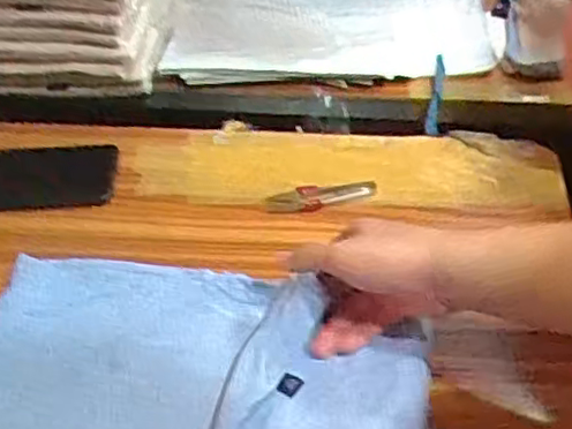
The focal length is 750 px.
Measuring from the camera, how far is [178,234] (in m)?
0.672

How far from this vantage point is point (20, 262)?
25.02 inches

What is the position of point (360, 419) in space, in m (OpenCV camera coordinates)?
(0.052, 0.145, 0.529)

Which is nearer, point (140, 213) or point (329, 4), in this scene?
point (140, 213)

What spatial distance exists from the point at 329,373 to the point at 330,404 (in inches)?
1.06

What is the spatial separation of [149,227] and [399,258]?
263 millimetres

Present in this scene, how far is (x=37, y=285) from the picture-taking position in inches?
24.60

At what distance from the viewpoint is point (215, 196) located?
2.284 feet

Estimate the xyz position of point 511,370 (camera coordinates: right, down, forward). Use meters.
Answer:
(0.170, 0.118, 0.567)

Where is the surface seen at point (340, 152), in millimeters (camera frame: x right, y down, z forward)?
(53, -60, 729)

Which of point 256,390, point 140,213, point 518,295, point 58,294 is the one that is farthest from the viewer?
point 140,213

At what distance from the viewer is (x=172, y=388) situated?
0.564 metres

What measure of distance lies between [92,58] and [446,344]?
454mm

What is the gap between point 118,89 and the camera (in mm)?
800

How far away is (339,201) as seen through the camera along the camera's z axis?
2.256 feet

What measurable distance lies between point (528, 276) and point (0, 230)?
1.513 ft

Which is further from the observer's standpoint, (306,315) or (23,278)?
(23,278)

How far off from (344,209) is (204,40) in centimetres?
26.6

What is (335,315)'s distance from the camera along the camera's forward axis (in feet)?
1.896

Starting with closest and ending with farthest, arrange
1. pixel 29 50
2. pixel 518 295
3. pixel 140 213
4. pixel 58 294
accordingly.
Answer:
pixel 518 295
pixel 58 294
pixel 140 213
pixel 29 50

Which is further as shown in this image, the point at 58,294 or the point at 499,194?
the point at 499,194

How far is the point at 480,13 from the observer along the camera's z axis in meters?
0.873

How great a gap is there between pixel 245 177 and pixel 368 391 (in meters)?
0.250
